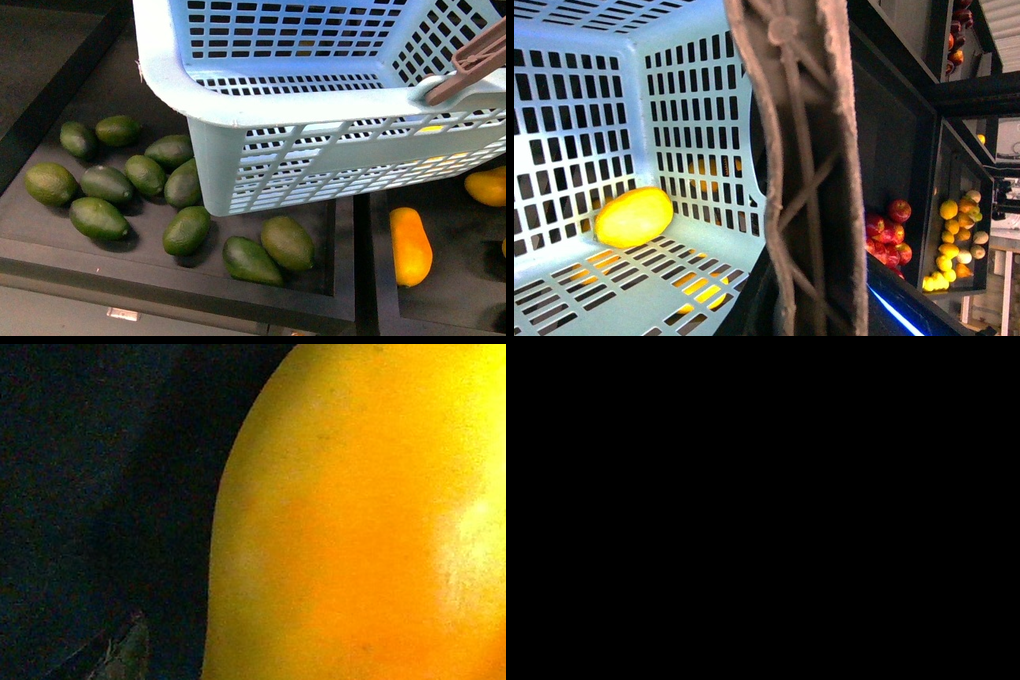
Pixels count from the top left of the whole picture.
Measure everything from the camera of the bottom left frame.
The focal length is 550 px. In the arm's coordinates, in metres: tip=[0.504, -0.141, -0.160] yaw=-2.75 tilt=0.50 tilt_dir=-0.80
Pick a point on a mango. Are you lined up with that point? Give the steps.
Mango: pixel (406, 546)
Where the gripper would land: (367, 632)
Error right in the picture ~ 0.008 m
Error up in the picture ~ 0.019 m
Picture right, in the arm's axes = (cos(yaw), sin(yaw)) = (cos(-2.75), sin(-2.75)) = (-0.924, -0.382)
Picture up, in the arm's axes = (-sin(yaw), cos(yaw)) = (0.382, -0.924)
Move = error right * picture right + error up * picture up = 0.008 * (-0.924, -0.382) + 0.019 * (0.382, -0.924) = (0.000, -0.021) m
Target = tip + move = (0.504, -0.141) + (0.000, -0.021) = (0.504, -0.162) m
Distance to move = sqrt(0.000**2 + (-0.021)**2) = 0.021 m
Lined up (within 0.02 m)? 0.021 >= 0.02, so no
